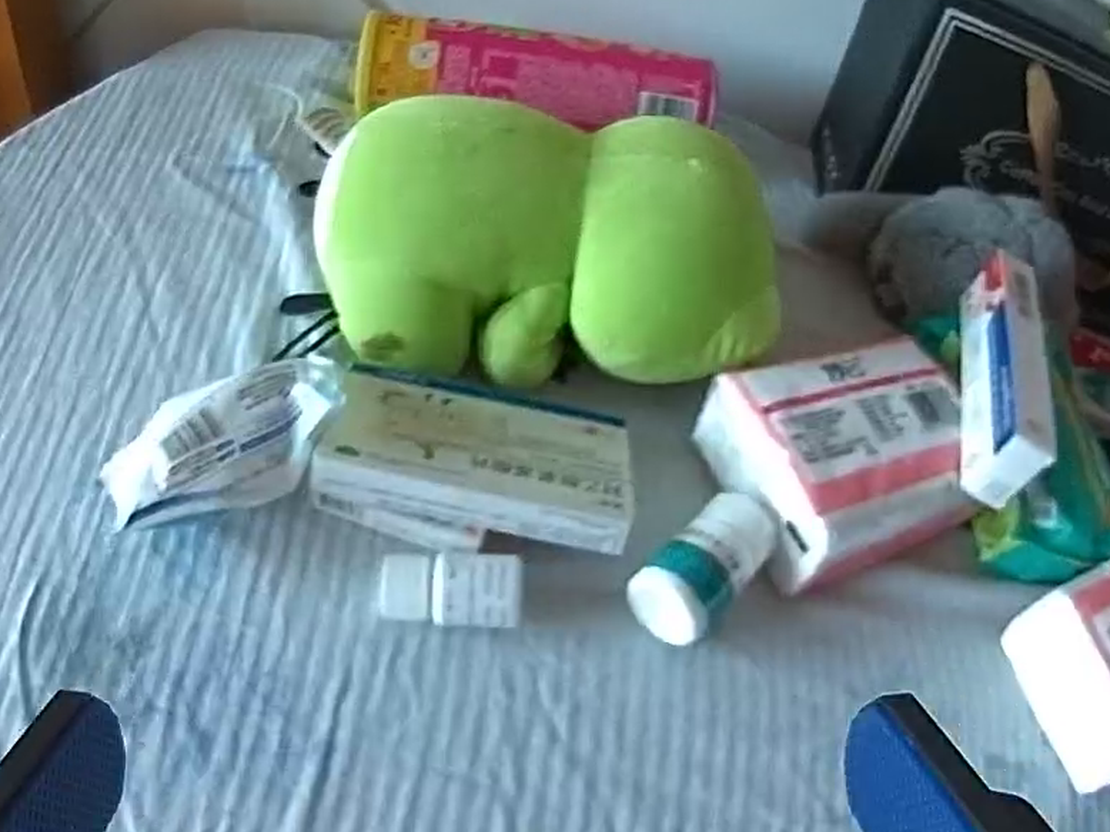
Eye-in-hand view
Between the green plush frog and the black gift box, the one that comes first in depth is the green plush frog.
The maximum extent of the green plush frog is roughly 19.6 centimetres.
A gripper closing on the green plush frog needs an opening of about 11.4 centimetres.
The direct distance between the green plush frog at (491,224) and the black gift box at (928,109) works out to 26.4 centimetres.
